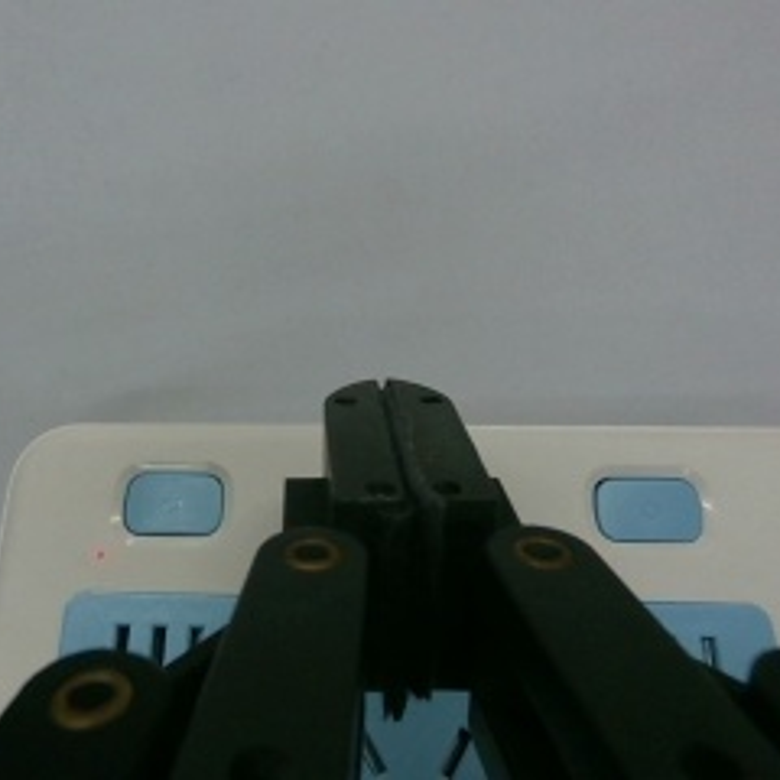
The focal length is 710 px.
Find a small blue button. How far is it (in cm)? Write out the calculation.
Pixel: (648, 511)
Opposite edges: (596, 510), (700, 510)
Span in pixels = 700 - 596 = 104 px
Physical span: about 1.8 cm
Distance from the camera = focal length * physical span / span in pixels = 710 * 1.8 / 104 = 12.3 cm
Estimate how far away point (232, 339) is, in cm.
17.2
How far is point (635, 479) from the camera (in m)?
0.12
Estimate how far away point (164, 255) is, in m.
0.18
